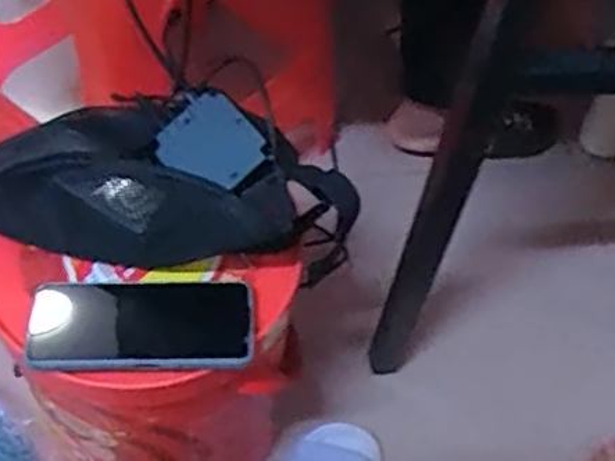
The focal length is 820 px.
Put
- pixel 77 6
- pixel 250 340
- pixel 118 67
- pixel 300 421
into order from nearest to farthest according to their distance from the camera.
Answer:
pixel 250 340
pixel 300 421
pixel 77 6
pixel 118 67

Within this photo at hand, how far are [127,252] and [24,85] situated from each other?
2.114ft

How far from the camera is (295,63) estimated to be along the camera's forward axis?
1007 mm

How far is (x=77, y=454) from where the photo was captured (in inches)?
29.91

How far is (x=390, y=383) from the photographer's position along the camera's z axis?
3.318 ft

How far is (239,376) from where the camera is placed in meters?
0.65

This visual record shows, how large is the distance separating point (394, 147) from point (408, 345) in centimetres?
29.3

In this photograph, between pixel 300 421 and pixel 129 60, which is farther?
pixel 129 60

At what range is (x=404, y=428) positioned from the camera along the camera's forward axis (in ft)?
3.28

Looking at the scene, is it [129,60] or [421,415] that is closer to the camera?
[421,415]

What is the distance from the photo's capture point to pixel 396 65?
106.3 centimetres

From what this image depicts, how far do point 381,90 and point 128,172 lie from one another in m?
0.52

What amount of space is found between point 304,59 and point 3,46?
423 millimetres

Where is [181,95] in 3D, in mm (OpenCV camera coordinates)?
(-107, -114, 693)

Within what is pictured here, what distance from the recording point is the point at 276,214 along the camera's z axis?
65.2 centimetres

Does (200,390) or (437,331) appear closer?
(200,390)

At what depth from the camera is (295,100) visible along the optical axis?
1059 millimetres

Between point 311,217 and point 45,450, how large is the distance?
0.48 meters

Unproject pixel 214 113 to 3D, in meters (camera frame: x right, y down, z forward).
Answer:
(-0.076, -0.096, 0.673)

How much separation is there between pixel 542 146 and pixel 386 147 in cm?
23.1

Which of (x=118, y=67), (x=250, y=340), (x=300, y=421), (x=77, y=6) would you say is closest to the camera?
(x=250, y=340)

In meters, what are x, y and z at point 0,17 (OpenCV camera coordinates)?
(-0.393, -0.273, 1.046)

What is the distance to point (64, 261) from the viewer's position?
0.66 meters
